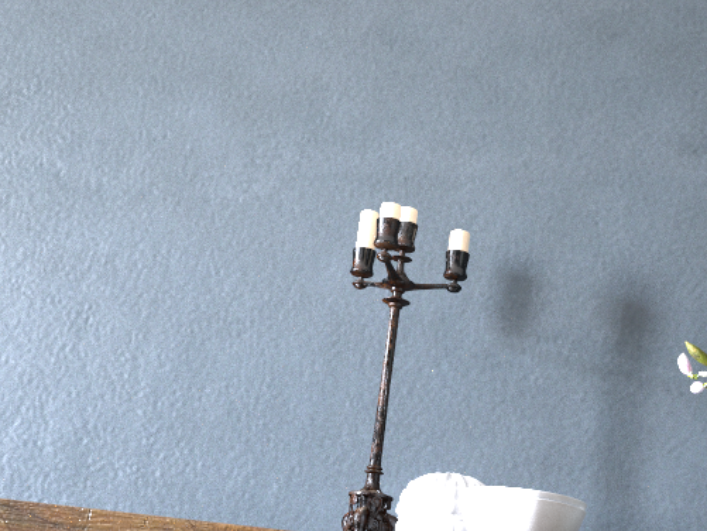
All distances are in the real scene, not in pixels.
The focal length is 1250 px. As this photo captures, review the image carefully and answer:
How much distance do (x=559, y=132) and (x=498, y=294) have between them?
0.23 metres

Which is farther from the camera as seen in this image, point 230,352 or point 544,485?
point 230,352

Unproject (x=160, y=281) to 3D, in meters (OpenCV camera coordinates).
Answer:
(-0.26, 0.02, 1.66)

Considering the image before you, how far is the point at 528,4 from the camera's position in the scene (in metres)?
1.70

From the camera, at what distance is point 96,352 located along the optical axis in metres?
1.65

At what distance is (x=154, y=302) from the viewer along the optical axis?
1.66 meters

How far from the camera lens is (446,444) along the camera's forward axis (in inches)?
59.9

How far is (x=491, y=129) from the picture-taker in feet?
5.41

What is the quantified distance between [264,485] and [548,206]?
501 millimetres

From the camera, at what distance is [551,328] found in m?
1.54

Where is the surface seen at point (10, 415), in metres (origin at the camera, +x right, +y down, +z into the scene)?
(-0.45, 0.20, 1.64)

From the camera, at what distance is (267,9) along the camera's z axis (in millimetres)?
1775

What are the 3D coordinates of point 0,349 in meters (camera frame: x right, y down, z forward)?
(-0.47, 0.11, 1.67)

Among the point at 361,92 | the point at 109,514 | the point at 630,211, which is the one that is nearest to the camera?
the point at 109,514

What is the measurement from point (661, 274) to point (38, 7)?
3.21 ft

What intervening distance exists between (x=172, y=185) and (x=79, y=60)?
26cm

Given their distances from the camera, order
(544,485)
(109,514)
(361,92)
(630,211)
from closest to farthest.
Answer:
(109,514)
(544,485)
(630,211)
(361,92)

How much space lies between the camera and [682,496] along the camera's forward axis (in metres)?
1.45

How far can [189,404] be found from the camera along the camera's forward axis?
1.60 meters

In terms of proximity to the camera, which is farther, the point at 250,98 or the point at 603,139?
the point at 250,98

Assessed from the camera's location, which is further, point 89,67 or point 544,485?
point 89,67

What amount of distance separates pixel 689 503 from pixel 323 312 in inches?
19.9

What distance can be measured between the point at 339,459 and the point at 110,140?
56 cm
